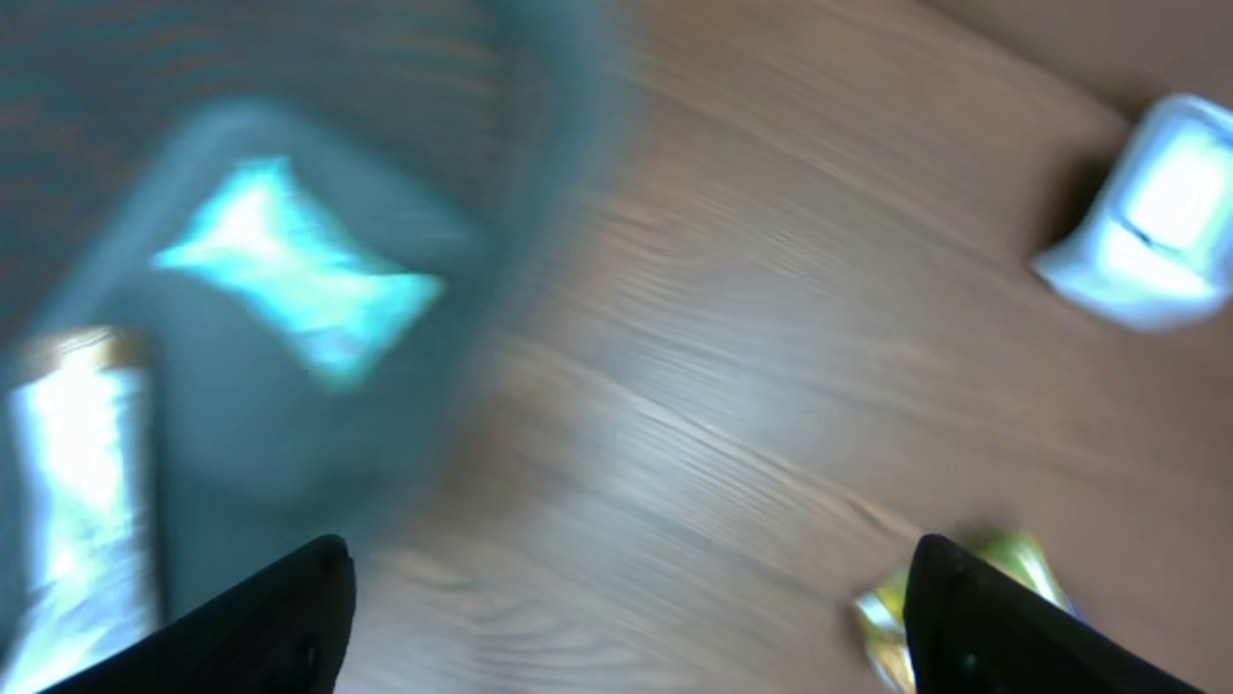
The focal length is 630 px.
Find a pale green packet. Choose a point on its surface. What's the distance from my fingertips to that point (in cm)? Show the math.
Where the fingertips would meet: pixel (613, 570), depth ≈ 9.5 cm
Pale green packet: pixel (266, 247), depth ≈ 39.1 cm
Ahead = object depth − fingertip depth = 39.1 − 9.5 = 29.6 cm
Right of the fingertips ≈ -22.1 cm
Down from the fingertips ≈ -9.7 cm
Distance = √(ahead² + right² + down²) = √(29.6² + (-22.1)² + (-9.7)²) = 38.2 cm
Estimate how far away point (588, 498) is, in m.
0.434
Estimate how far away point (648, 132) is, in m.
0.462
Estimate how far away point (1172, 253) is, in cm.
42.6
